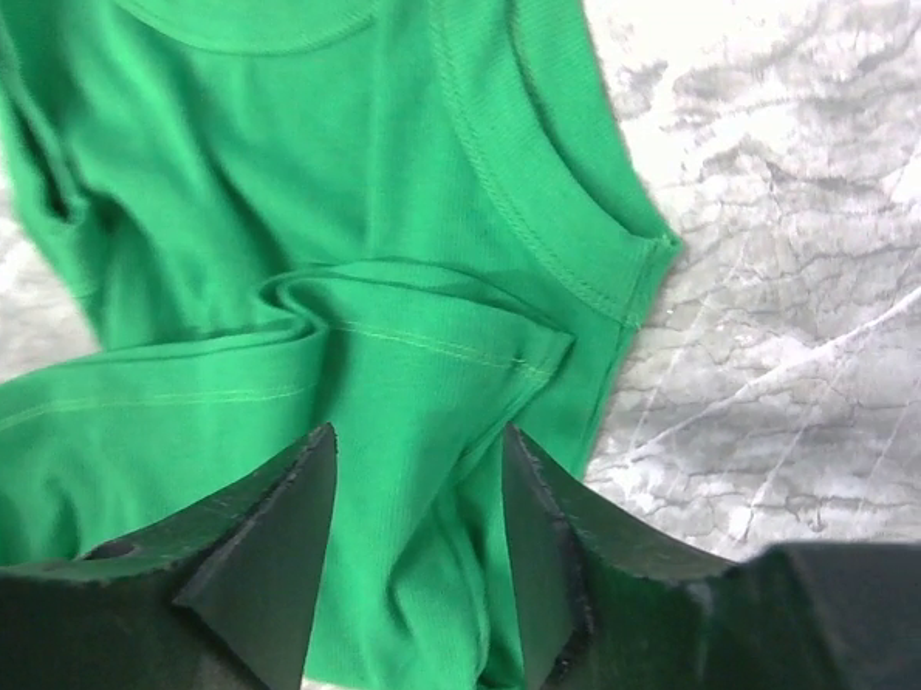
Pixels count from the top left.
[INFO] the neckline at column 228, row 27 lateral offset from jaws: left 7cm
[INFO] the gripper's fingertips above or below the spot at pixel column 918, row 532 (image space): above
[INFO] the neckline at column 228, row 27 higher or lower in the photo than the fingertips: higher
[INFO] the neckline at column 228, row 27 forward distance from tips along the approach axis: 15cm
